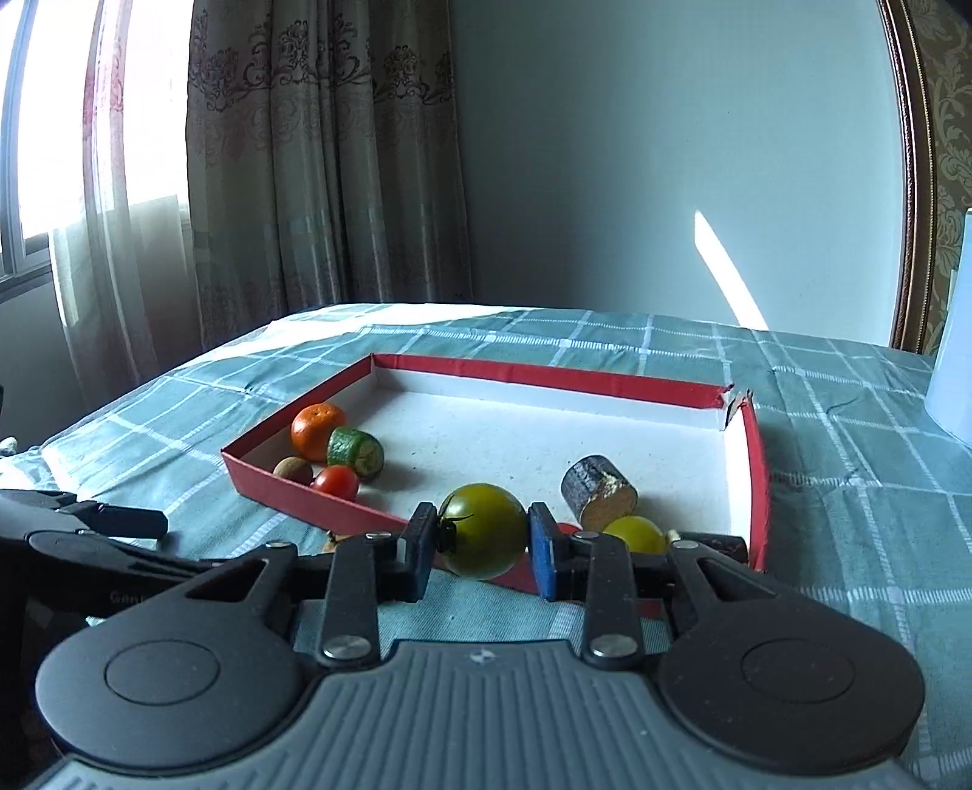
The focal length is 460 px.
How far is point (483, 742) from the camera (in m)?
0.040
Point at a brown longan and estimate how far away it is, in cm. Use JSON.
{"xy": [293, 470], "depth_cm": 26.6}
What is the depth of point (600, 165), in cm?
104.4
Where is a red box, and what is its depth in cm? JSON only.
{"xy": [546, 370], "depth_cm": 35.9}
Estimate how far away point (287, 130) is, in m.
0.809
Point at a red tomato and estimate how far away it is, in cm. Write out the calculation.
Location: (336, 482)
Opposite edges: (318, 474), (358, 488)
Apparent span = sqrt((358 - 318)^2 + (488 - 474)^2) = 42 px
True span ≈ 2.5 cm
Depth = focal length * true span / apparent span = 460 * 2.5 / 42 = 27.4 cm
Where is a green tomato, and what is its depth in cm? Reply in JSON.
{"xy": [484, 530], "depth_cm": 12.3}
